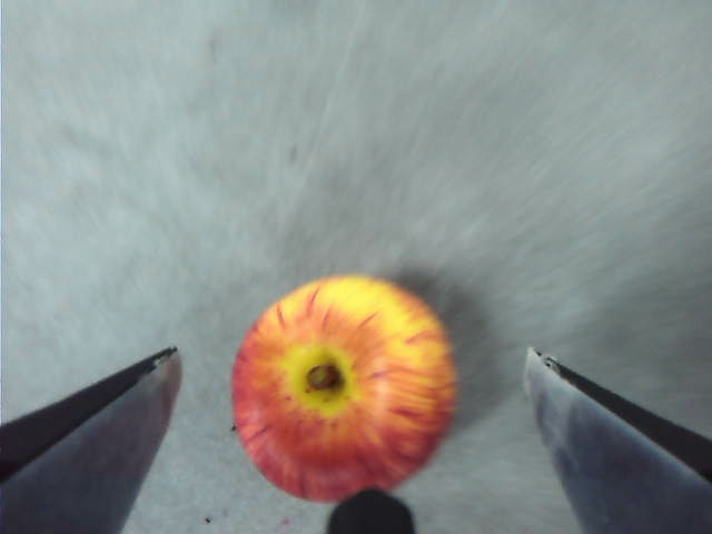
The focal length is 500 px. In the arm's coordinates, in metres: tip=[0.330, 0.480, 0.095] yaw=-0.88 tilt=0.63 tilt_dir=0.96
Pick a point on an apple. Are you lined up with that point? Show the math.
Apple: pixel (343, 385)
Spot straight below the gripper: (369, 363)
Offset right in the picture ~ -0.008 m
Offset up in the picture ~ -0.006 m
Picture right, in the arm's axes = (cos(yaw), sin(yaw)) = (cos(-0.88), sin(-0.88)) = (0.637, -0.771)
Picture up, in the arm's axes = (-sin(yaw), cos(yaw)) = (0.771, 0.637)
Move = offset right * picture right + offset up * picture up = -0.008 * (0.637, -0.771) + (-0.006) * (0.771, 0.637) = (-0.010, 0.002) m
Goal = tip + move = (0.330, 0.480) + (-0.010, 0.002) = (0.320, 0.482) m
Length of the move = sqrt((-0.010)**2 + 0.002**2) = 0.010 m
Lined up (within 0.02 m)? 0.010 < 0.02, so yes
